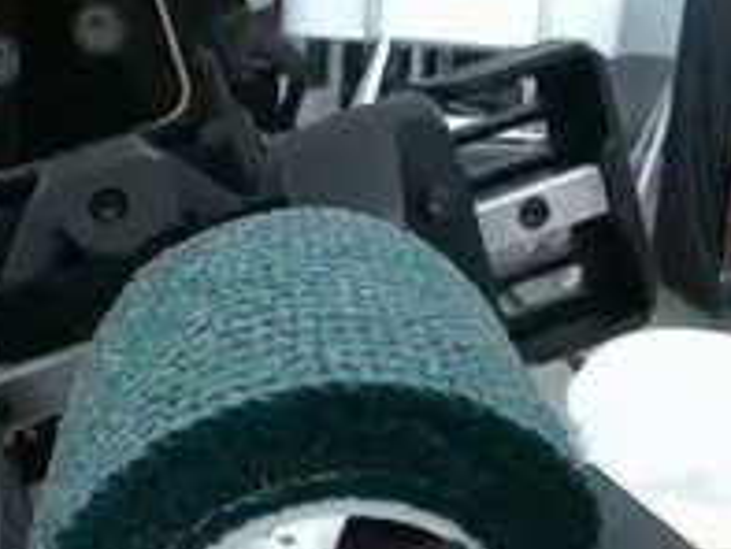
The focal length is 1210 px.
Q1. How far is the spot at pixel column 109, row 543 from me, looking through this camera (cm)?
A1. 8.3

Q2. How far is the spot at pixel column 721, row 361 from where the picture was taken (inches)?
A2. 76.4

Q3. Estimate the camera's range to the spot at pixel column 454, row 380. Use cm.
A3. 8.5

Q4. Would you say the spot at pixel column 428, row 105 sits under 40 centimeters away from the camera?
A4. Yes

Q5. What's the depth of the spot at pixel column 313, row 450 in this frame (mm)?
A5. 82

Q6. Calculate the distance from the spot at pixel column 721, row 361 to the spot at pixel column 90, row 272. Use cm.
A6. 185.1

